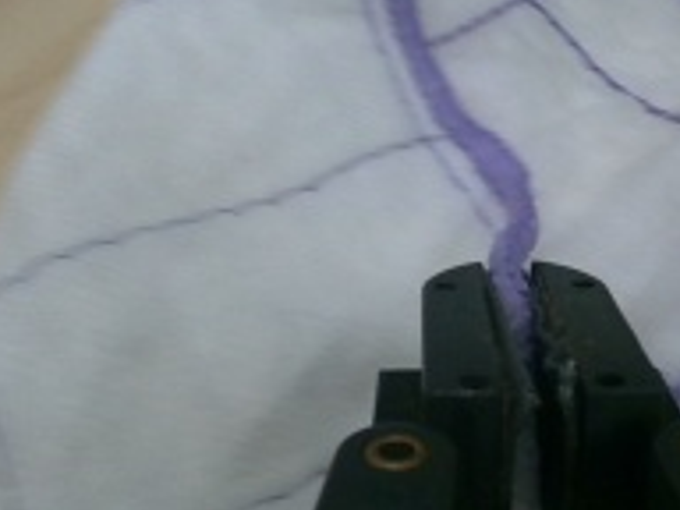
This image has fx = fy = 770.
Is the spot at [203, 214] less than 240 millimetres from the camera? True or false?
true
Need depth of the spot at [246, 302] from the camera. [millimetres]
132 millimetres
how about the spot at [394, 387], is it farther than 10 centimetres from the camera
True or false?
false
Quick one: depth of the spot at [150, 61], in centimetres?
16.0 centimetres
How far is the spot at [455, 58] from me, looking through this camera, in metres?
0.160 metres
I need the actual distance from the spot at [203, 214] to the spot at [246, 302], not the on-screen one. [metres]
0.020 metres
